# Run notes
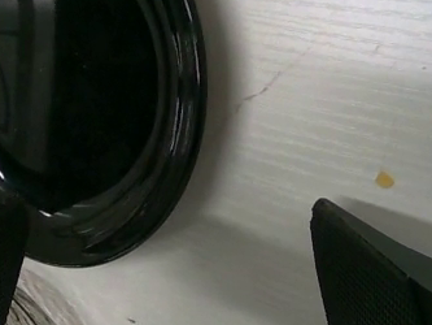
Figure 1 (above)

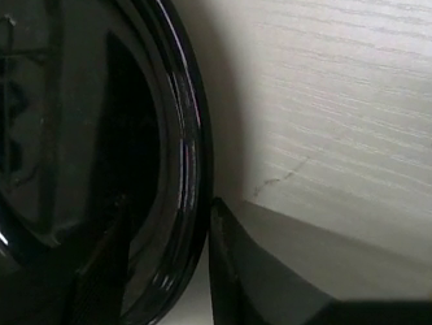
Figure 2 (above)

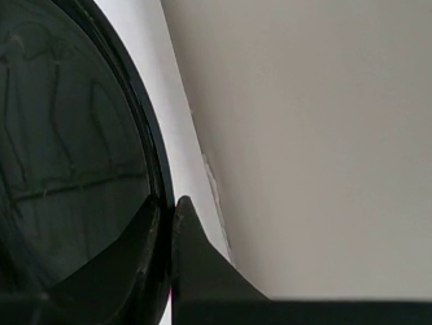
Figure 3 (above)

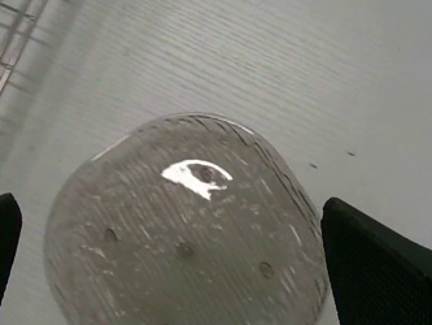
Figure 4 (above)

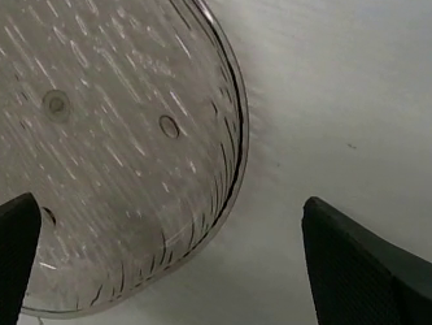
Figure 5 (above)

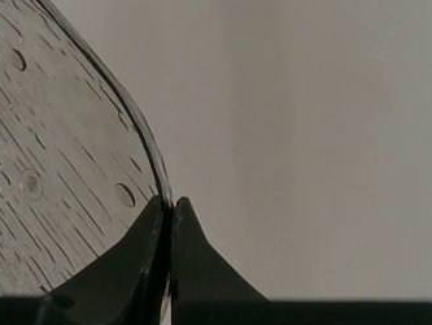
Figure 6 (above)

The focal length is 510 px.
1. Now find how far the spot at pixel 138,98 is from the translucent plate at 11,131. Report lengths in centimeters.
34.1
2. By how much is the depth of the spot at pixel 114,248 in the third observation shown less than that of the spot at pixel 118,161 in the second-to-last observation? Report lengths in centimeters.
8.6
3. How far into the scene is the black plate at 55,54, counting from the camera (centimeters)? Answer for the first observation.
19.3
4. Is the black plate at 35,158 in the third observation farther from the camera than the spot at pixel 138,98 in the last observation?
no
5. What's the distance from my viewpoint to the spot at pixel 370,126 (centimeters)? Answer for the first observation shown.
15.3
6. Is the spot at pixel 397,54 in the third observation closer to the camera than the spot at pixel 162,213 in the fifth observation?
no
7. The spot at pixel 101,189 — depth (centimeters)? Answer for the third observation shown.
16.5
